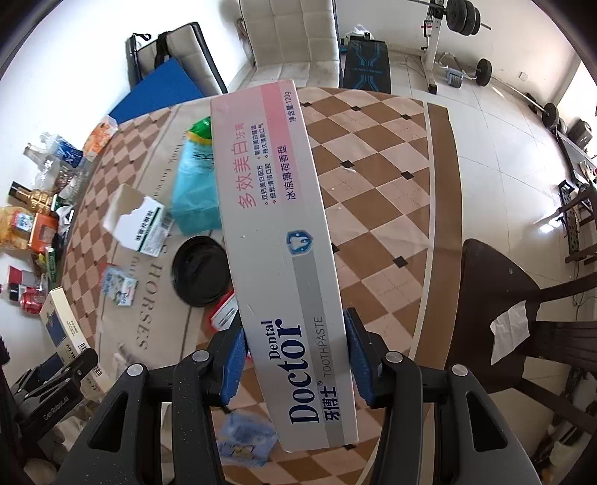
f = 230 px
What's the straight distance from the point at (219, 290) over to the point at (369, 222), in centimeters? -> Approximately 20.1 cm.
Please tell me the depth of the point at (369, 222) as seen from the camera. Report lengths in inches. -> I'd say 10.5 in.
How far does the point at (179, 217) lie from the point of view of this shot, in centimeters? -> About 28.7 cm.
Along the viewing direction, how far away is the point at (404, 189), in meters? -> Looks like 0.269 m.
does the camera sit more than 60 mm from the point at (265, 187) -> Yes.
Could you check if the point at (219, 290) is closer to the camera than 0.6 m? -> Yes.
